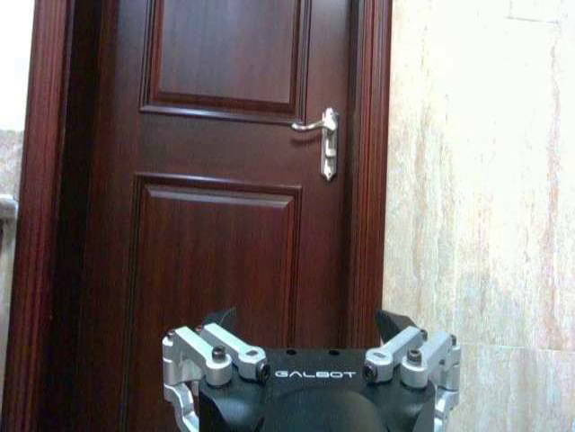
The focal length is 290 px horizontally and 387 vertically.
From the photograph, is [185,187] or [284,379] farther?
[185,187]

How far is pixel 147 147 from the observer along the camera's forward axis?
758 mm

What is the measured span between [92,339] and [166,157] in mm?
392

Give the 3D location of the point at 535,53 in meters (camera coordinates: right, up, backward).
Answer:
(0.588, 0.304, -0.708)

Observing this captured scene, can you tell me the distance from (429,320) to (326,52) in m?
0.570

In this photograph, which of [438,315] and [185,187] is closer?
[438,315]

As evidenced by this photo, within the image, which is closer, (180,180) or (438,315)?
(438,315)

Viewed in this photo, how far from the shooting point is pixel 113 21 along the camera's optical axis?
768mm

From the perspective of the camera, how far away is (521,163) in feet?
2.287

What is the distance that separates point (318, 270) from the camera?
767mm

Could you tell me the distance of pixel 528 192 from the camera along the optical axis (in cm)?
69.5

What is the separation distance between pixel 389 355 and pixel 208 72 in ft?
2.530

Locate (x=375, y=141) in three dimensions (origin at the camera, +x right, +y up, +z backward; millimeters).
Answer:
(191, 135, -667)

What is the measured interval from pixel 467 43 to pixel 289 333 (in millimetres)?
691

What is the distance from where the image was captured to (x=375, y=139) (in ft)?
2.189

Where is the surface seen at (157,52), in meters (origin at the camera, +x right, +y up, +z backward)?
(-0.355, 0.333, -0.771)

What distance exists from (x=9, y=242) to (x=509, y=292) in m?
1.125

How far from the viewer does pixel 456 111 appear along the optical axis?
69.6cm

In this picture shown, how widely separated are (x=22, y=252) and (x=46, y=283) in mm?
69

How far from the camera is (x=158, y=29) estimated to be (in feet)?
2.538

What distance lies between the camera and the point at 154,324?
2.449ft
